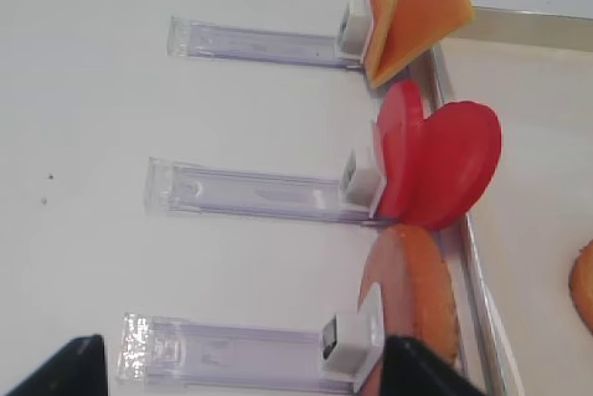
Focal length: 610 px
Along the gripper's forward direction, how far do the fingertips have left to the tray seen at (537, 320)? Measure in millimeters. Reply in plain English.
Roughly 213 millimetres ahead of the tips.

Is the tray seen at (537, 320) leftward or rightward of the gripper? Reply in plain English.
I'm going with right.

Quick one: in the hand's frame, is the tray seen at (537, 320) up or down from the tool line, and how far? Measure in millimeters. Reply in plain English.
Move the gripper 120 millimetres down.

